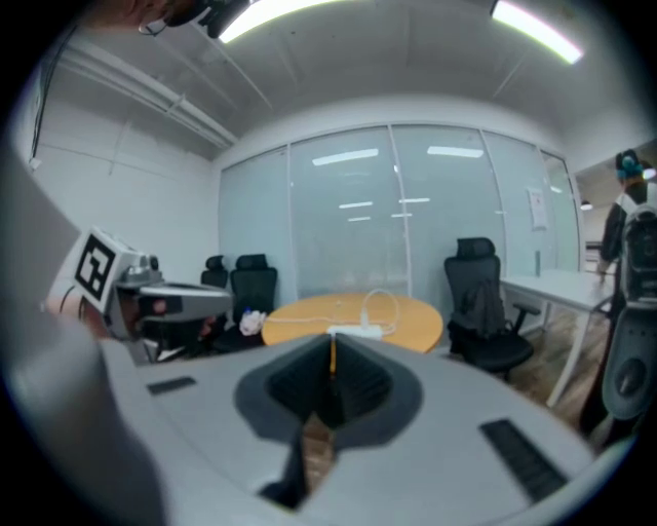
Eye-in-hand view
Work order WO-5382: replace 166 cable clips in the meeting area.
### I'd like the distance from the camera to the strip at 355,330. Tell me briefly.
About 0.61 m.

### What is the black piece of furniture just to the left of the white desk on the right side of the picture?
An office chair

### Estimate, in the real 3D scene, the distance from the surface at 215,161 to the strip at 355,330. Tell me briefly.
They're about 2.81 m apart.

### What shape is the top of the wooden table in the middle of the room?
The wooden tabletop is round.

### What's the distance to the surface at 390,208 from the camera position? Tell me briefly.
It's 1.29 m away.

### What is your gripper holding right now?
My gripper doesn't appear to be holding anything.

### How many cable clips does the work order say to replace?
The work order says to replace 166 cable clips.

